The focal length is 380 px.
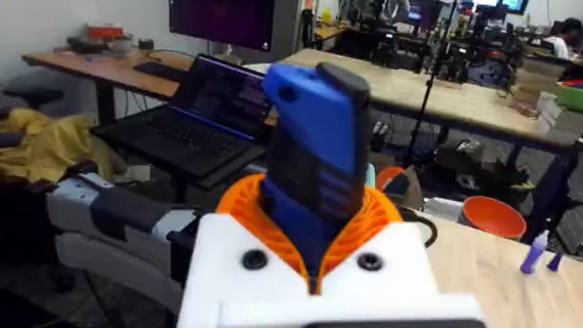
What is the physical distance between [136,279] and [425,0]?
5.17m

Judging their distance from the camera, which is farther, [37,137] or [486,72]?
[486,72]

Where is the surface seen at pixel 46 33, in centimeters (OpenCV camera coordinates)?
(-114.6, -61.4, 177.6)

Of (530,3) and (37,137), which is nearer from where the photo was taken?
(37,137)

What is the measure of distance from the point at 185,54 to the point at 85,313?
4.289 ft

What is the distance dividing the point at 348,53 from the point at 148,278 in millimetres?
3821

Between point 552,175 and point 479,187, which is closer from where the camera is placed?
point 552,175

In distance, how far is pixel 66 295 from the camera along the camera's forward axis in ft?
5.12

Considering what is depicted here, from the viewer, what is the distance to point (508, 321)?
25.14 inches

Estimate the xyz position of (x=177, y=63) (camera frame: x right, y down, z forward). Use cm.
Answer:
(-56.6, -50.5, 187.6)

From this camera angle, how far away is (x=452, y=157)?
258.2 centimetres

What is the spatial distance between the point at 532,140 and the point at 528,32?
4.45 metres

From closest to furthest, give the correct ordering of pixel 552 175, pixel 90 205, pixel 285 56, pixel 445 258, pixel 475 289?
1. pixel 90 205
2. pixel 475 289
3. pixel 445 258
4. pixel 552 175
5. pixel 285 56

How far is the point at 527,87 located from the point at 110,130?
2272mm

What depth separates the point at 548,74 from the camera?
2090mm

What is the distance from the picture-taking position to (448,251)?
781mm

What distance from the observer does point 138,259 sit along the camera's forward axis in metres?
0.44

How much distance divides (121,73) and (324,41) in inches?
102.48

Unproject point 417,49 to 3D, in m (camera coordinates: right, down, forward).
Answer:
(1.570, -1.426, 4.584)

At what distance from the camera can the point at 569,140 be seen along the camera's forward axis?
5.981 ft

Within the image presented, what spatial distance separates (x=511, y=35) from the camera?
527.3 cm

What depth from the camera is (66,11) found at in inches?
71.54

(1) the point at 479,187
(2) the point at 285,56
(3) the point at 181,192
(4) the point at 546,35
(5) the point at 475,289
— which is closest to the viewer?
(5) the point at 475,289
